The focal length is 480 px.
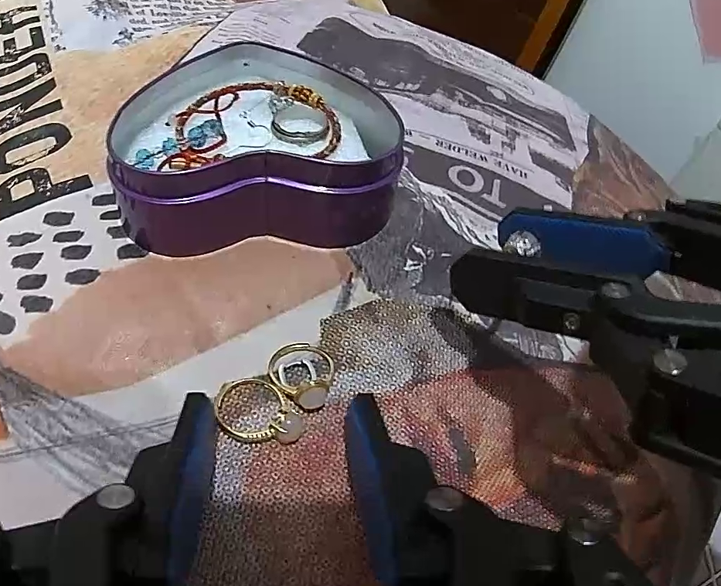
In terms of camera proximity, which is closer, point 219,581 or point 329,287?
point 219,581

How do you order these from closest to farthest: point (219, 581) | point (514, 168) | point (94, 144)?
1. point (219, 581)
2. point (94, 144)
3. point (514, 168)

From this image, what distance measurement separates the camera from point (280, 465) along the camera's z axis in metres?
0.116

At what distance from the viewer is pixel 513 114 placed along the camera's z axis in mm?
248

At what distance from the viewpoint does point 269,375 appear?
133 mm

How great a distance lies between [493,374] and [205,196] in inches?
4.16

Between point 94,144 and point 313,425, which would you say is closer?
point 313,425

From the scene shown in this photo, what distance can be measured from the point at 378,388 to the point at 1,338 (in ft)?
0.380

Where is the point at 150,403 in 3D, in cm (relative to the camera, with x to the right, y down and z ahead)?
(-5.5, 3.0, 11.5)

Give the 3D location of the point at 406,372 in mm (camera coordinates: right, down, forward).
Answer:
(14, 24, 144)

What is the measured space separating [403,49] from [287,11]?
0.268ft

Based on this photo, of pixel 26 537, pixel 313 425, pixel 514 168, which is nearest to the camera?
pixel 26 537

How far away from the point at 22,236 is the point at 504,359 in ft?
0.572

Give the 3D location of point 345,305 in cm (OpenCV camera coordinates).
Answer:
(-0.5, 0.4, 15.3)

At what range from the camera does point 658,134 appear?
94.1 centimetres

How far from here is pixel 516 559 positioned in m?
0.065

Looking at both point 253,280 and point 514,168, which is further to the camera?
point 514,168

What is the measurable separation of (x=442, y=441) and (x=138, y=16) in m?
0.297

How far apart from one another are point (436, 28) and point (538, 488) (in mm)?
2022

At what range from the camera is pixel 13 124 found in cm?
17.0

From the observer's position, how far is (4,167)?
0.517 feet

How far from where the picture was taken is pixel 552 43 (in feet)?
3.405

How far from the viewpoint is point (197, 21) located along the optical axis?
0.798 ft
